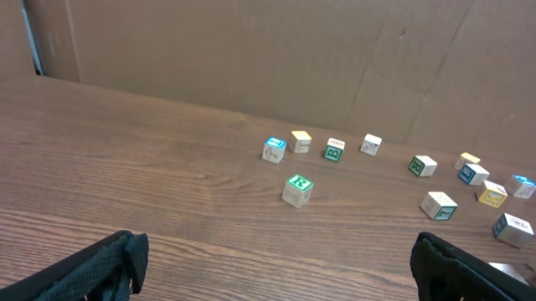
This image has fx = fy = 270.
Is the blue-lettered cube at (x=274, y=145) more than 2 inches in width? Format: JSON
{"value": false}
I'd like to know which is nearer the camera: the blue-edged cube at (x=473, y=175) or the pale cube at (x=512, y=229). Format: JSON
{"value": "pale cube"}
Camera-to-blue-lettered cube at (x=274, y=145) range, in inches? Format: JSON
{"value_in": 17.7}
